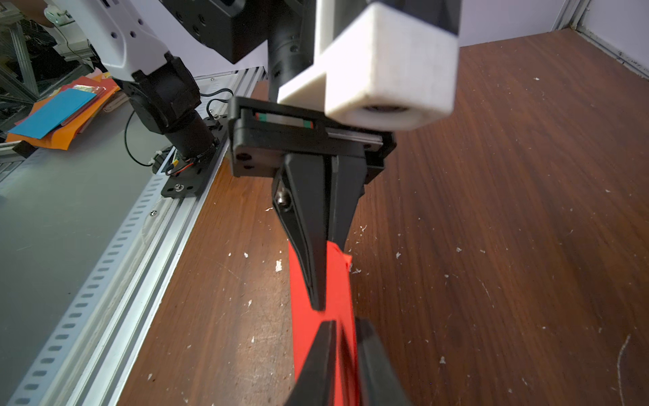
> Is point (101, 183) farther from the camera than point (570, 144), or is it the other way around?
point (101, 183)
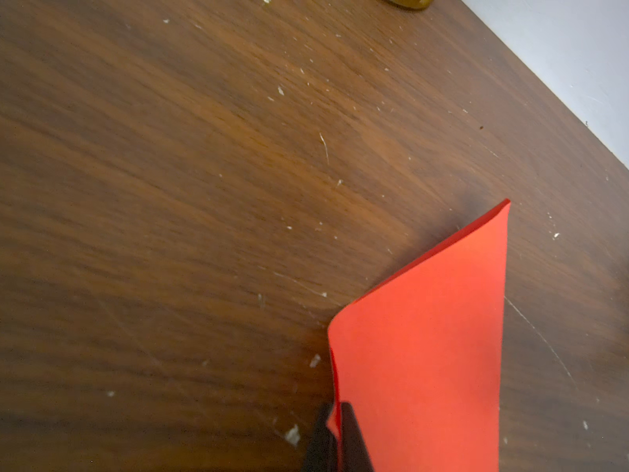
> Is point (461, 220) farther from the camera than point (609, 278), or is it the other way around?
point (609, 278)
